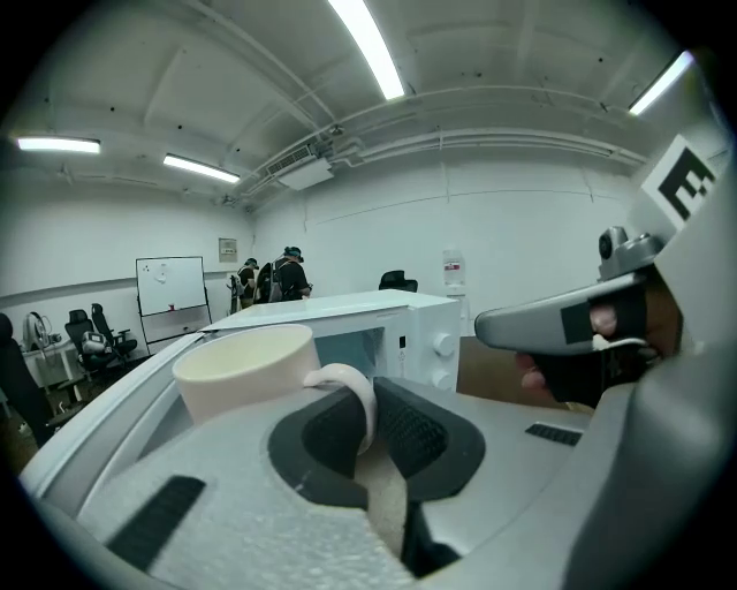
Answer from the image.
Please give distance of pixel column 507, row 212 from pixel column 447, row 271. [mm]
1244 millimetres
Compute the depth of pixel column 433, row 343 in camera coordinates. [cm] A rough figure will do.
28 centimetres
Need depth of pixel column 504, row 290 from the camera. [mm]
2060 millimetres
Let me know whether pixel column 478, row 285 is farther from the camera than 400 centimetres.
no
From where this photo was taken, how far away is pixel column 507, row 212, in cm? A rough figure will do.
193 centimetres
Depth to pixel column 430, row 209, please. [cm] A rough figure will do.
232 centimetres
